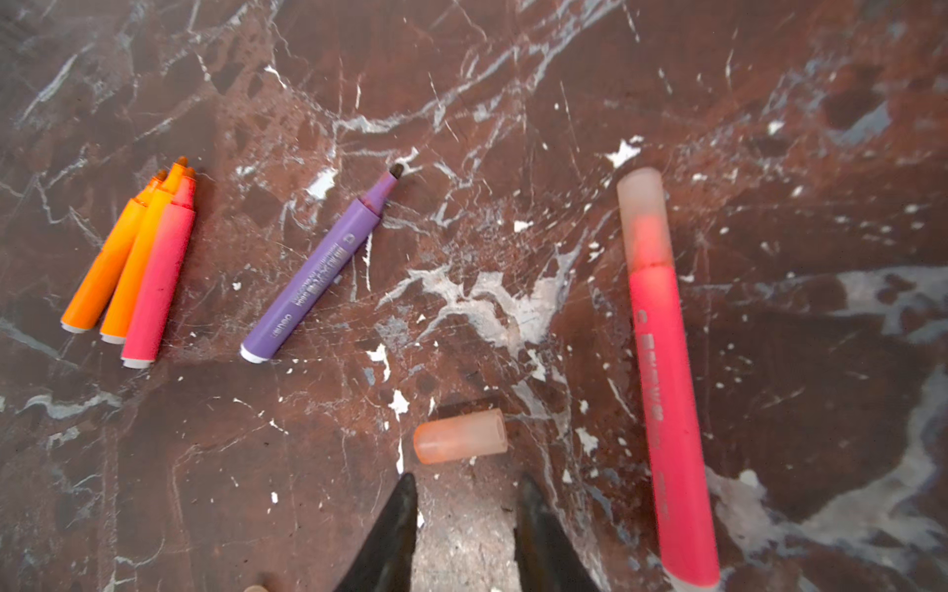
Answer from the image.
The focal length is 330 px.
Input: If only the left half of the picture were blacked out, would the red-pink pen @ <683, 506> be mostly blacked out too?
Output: No
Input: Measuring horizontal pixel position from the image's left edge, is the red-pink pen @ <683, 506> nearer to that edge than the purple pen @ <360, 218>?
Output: No
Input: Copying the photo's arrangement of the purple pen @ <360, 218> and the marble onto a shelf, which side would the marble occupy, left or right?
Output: Left
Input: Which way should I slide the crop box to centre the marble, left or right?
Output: Left
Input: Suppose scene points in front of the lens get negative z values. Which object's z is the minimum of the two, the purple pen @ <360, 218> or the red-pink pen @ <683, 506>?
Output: The purple pen
